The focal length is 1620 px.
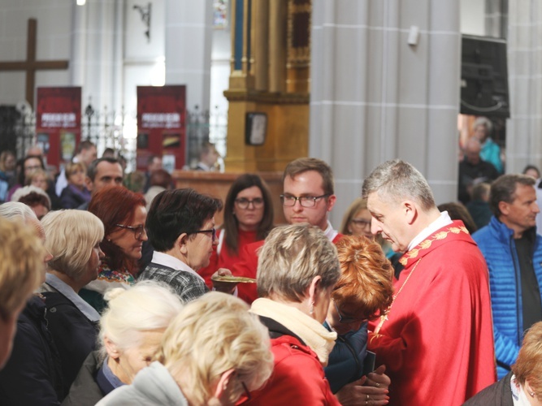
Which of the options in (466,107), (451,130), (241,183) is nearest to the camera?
(241,183)

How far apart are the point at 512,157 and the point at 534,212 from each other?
658 inches

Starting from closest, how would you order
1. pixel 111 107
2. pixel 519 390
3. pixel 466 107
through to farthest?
pixel 519 390 → pixel 466 107 → pixel 111 107

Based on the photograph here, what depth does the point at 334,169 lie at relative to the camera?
1162cm

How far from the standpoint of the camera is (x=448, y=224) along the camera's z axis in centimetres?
594

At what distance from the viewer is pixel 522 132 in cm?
2563

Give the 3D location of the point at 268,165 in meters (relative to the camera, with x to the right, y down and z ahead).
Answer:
(-0.03, -0.41, 17.34)

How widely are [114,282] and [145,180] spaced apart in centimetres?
1234

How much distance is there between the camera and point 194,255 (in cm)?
630

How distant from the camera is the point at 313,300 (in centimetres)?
460

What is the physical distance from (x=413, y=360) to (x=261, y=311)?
136cm

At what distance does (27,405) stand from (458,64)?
7483 millimetres

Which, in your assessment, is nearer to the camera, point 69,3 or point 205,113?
point 205,113

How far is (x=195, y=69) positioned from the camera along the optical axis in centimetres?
2626

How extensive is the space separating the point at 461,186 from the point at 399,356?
52.5 ft

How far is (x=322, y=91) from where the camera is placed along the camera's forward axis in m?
11.6

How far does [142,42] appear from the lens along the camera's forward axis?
40.7 m

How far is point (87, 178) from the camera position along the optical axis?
38.3ft

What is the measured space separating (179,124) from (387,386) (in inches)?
653

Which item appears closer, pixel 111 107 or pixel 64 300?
pixel 64 300

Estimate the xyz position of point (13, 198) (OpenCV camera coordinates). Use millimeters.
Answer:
(-1792, -31, 11251)

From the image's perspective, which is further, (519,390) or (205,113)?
(205,113)

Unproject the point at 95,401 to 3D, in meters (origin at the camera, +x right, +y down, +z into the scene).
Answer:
(-0.51, 0.58, 4.71)
